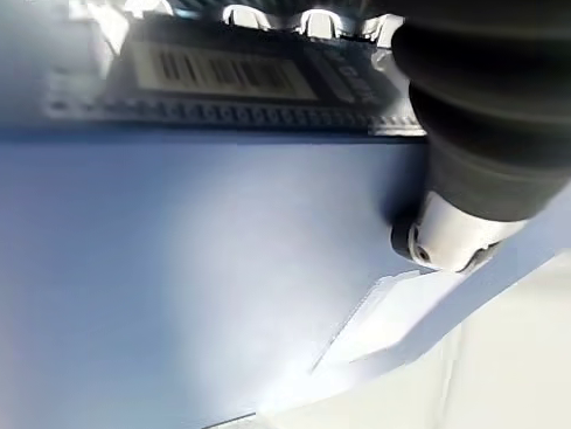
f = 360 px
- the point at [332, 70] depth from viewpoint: 8.9 cm.
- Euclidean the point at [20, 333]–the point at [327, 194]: 7.8 cm.
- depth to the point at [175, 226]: 8.2 cm.
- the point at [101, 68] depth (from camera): 6.8 cm.
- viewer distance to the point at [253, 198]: 8.3 cm.
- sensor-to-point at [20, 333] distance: 9.0 cm.
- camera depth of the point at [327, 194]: 9.1 cm.
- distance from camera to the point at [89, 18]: 7.6 cm.
